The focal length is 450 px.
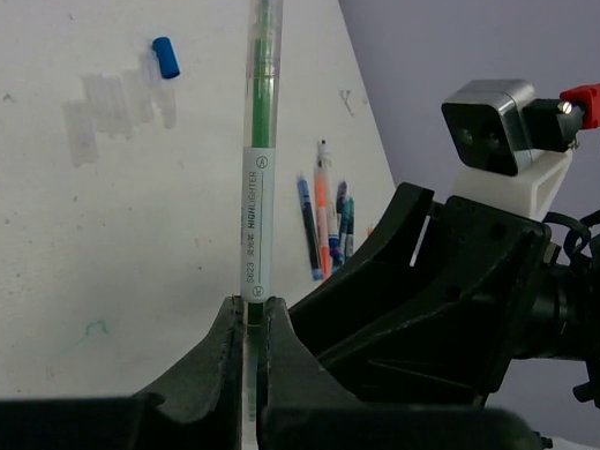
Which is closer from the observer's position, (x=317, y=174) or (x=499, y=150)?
(x=499, y=150)

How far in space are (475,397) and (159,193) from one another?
9.90 inches

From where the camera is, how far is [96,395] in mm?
257

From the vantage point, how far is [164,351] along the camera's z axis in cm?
30.3

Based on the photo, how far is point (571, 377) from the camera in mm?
678

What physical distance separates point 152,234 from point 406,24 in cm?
62.0

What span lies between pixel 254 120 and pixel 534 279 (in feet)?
0.475

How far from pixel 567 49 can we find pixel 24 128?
686mm

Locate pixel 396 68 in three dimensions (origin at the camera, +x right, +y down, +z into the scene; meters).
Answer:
(0.163, -0.265, 0.769)

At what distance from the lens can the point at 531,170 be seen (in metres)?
0.211

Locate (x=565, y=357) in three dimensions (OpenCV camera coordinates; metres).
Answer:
(0.147, 0.073, 0.249)

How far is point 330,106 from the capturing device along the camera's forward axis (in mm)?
623

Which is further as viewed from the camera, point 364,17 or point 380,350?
point 364,17

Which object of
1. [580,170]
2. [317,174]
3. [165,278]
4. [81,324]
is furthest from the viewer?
[580,170]

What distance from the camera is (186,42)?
41.1 centimetres

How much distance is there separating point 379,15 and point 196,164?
1.817ft

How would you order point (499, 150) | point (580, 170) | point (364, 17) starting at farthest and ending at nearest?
point (364, 17), point (580, 170), point (499, 150)

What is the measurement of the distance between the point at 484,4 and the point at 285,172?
457 mm

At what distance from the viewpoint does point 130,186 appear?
12.49 inches

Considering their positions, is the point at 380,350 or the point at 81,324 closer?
the point at 380,350

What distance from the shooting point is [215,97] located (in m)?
0.422

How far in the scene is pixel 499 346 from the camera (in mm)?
195

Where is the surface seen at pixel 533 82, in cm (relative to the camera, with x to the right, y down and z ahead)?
(34.2, -20.9, 66.5)
